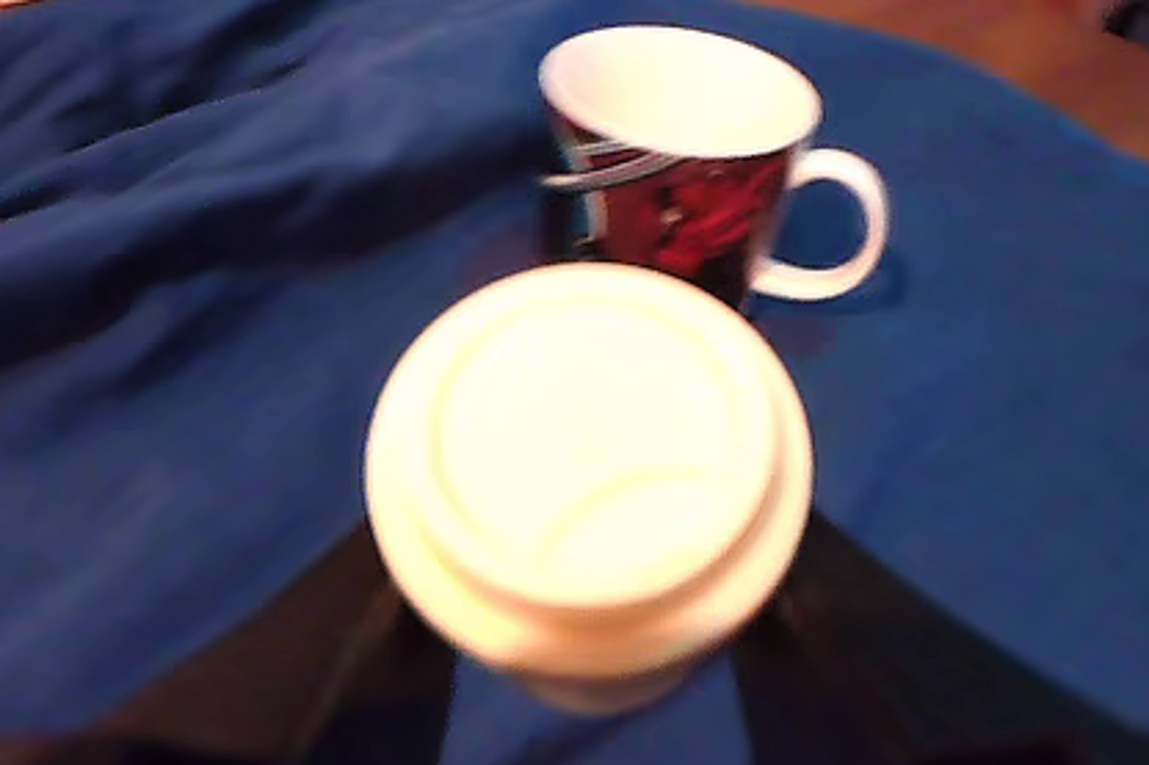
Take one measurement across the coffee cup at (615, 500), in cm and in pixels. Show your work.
Actual size ≈ 3.4 cm
Opposite edges: (435, 321), (740, 625)
Size in pixels = √((740 - 435)² + (625 - 321)²) = 431 px
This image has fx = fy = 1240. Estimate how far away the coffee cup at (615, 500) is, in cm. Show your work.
Distance = focal length · actual size / size in pixels = 1240 · 3.4 / 431 = 9.8 cm
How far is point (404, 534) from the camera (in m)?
0.093
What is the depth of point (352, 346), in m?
0.364
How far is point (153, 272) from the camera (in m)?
0.342
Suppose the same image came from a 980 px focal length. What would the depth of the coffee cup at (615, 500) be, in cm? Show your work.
Distance = focal length · actual size / size in pixels = 980 · 3.4 / 431 = 7.7 cm
